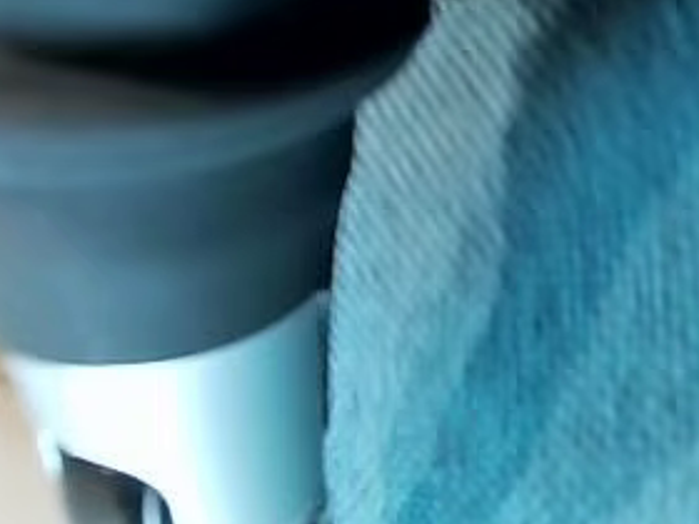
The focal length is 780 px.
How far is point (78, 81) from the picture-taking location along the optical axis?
0.08m

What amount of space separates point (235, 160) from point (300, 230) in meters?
0.02

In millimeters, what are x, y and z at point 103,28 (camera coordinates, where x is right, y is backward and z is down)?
(-21, -73, -21)

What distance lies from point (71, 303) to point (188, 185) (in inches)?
0.89

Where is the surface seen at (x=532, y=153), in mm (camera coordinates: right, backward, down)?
(24, -98, -14)

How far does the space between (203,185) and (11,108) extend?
1.8 cm

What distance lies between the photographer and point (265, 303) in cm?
10.1

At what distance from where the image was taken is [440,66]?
10.3cm

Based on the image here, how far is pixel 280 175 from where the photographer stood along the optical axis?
0.09 meters

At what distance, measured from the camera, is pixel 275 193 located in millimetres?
90

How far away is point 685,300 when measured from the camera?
8.7 centimetres

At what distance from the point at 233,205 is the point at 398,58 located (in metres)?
0.03

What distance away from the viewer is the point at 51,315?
9.9cm

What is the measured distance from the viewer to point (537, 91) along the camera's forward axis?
96 millimetres

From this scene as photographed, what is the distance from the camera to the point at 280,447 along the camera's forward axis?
0.363ft

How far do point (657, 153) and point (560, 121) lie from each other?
0.01m

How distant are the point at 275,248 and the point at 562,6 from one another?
46 millimetres

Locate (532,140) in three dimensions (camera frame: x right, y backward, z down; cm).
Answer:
(2.3, -9.8, -1.5)
